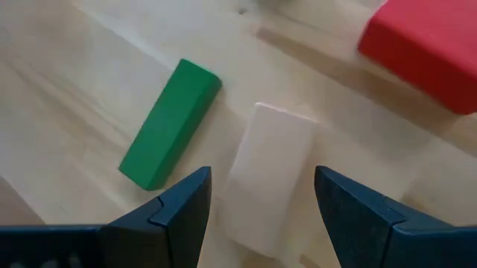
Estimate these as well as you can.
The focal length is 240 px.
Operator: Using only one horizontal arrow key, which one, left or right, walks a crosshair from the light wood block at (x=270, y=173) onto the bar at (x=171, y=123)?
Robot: left
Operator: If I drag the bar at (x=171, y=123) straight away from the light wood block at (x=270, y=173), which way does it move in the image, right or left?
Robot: left
